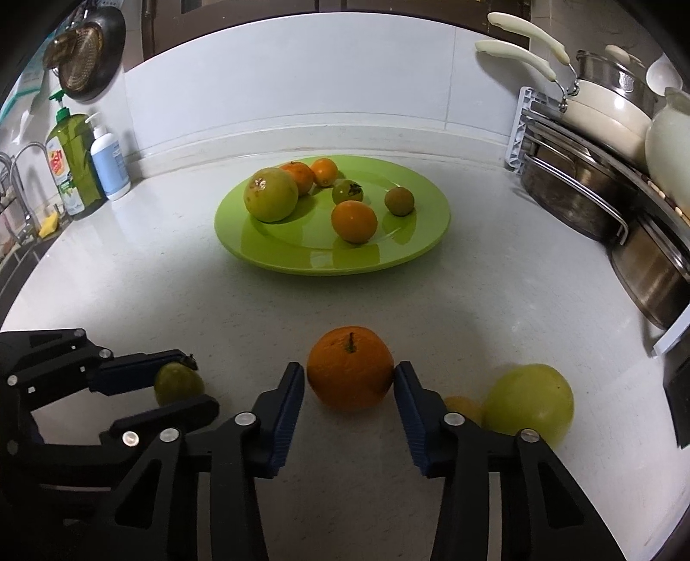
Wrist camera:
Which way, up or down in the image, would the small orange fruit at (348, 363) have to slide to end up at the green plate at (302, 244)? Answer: up
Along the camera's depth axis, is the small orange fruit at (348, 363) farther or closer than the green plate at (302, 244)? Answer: closer
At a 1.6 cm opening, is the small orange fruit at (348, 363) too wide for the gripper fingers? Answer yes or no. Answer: yes
